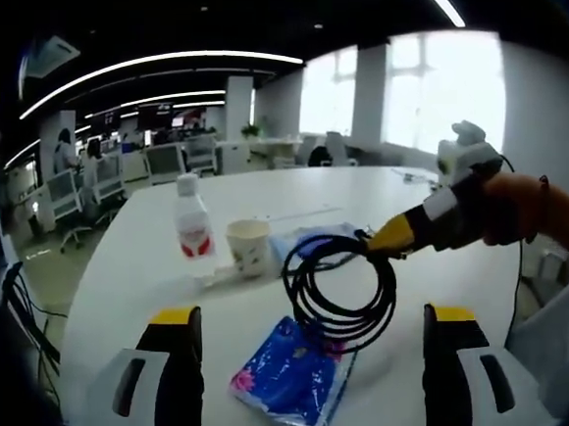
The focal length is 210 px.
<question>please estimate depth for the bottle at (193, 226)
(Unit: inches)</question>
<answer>10.5 inches</answer>
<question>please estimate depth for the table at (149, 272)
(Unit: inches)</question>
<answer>12.9 inches</answer>
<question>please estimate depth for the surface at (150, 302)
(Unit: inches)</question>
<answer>10.3 inches</answer>
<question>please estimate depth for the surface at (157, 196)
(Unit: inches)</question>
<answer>29.0 inches</answer>
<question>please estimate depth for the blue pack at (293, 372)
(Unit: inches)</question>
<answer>6.7 inches</answer>
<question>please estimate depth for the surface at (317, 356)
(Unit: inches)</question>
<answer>7.4 inches</answer>
